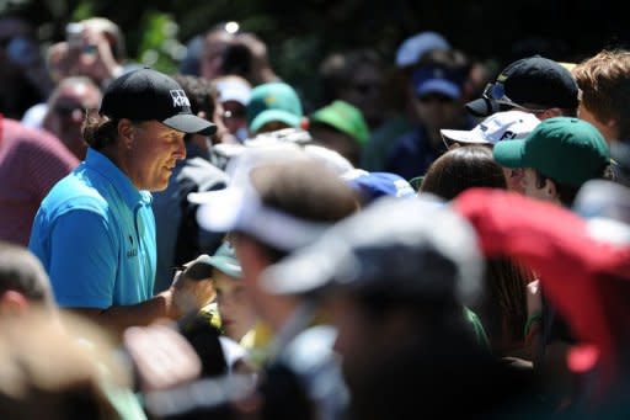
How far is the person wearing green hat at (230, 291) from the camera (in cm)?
825.4
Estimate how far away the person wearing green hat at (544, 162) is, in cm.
828.9
